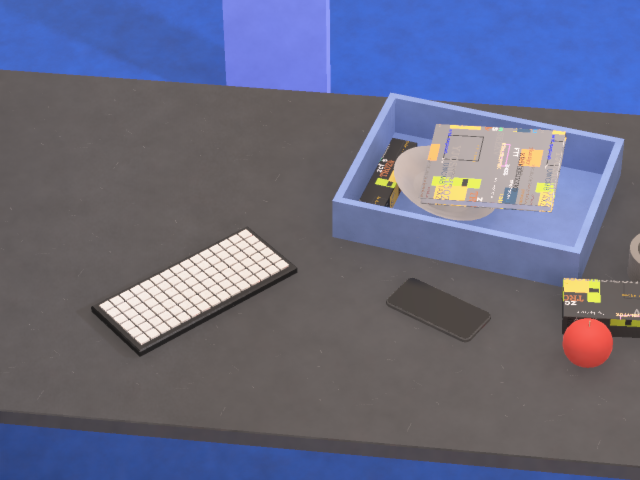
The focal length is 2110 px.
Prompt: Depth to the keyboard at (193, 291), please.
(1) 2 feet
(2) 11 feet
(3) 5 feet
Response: 2

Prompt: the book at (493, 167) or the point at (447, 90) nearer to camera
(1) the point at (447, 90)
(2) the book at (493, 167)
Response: 2

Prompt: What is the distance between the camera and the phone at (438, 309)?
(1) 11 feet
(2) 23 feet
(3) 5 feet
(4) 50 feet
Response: 1

